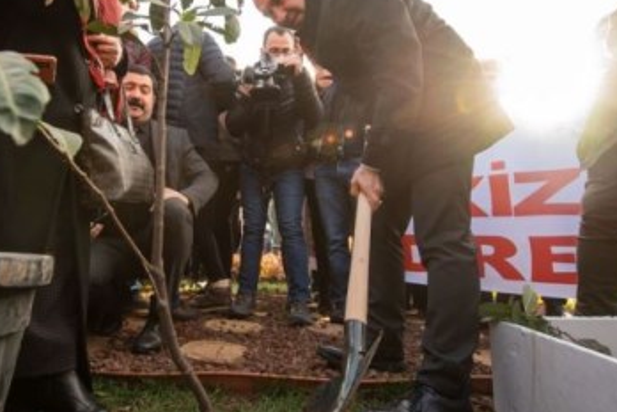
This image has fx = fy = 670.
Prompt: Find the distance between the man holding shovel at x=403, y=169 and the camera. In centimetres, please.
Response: ~175.8 cm

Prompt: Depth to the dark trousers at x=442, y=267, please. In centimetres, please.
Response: ~160.9 cm

